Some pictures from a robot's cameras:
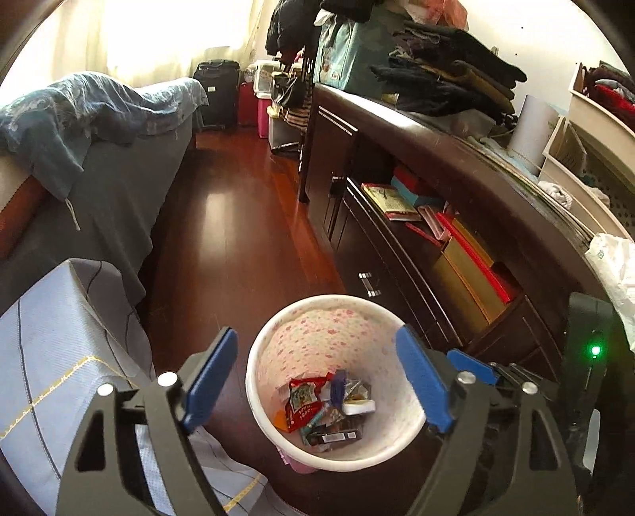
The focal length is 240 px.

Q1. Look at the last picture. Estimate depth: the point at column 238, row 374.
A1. ~604 millimeters.

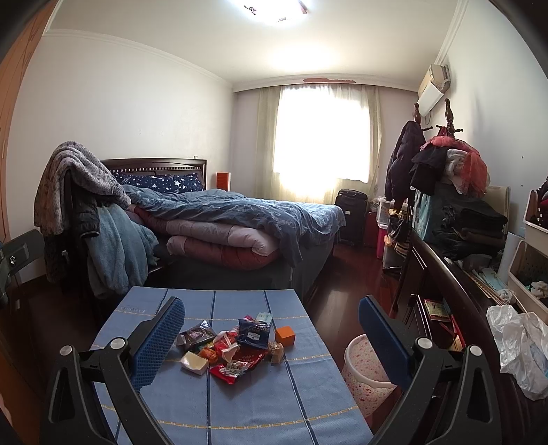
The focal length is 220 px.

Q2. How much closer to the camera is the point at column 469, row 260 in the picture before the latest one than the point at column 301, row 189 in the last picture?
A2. 2845 millimeters.

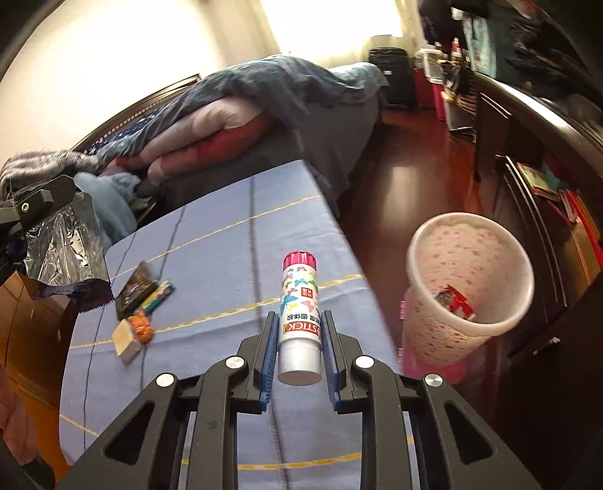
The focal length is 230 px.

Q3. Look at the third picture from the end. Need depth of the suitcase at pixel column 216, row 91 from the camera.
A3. ~1708 millimeters.

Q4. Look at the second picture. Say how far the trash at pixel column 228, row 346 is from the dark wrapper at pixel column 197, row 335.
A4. ~87 millimeters.

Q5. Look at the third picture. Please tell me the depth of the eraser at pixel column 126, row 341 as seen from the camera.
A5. ~221 millimeters.

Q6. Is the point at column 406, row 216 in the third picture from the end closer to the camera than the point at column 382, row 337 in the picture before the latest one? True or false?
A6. False.

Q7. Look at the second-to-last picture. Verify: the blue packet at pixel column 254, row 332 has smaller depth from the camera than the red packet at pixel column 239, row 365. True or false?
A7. False.

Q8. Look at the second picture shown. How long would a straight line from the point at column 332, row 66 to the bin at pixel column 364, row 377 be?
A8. ~3392 millimeters.

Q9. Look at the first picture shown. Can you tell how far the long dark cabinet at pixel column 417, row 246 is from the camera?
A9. ~556 millimeters.

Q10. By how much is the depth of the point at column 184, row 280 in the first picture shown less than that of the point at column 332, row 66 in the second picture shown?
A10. 1608 millimeters.

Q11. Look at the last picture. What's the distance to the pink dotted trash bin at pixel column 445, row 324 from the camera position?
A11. ~240 millimeters.

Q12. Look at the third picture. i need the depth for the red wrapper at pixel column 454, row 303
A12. ~415 millimeters.

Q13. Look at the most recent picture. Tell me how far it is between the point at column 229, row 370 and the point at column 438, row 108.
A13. ~2455 millimeters.

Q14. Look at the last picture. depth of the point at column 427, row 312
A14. ~282 millimeters.

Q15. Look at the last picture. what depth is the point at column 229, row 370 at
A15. ~71 millimeters.

